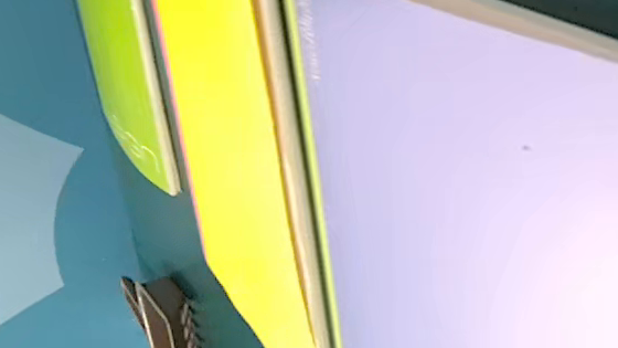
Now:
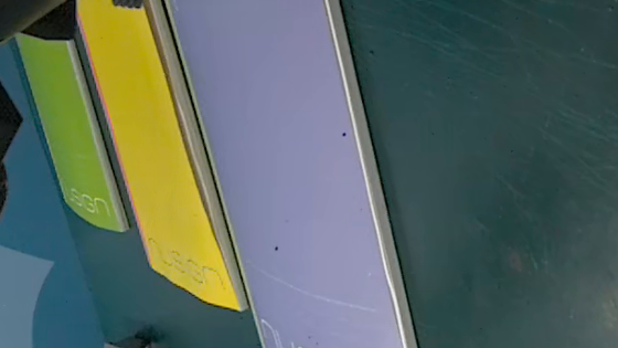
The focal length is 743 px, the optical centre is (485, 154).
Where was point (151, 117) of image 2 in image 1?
[246, 135]
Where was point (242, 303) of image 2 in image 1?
out of view
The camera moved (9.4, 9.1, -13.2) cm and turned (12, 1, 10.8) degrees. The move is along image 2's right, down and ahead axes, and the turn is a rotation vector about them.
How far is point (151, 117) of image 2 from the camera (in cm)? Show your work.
Same point in image 1: (246, 135)
Lens distortion: small
Without the rotation = (246, 135) rotated by (-12, -1, -10.8) degrees = (242, 340)
Shift in y = 340 - 117 = 223 px
Pixels from centre = 340 - 154 = 186 px
Depth = (focal length * move down - pixels from centre * move ahead) / shift = (743 * 9.1 - 186 * (-13.2)) / 223 = (6761.3 - (-2455.2)) / 223 = 9216.5 / 223 = 41.3 cm
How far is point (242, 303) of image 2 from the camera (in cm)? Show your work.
Same point in image 1: out of view, so can't triangulate
Depth: about 40.7 cm
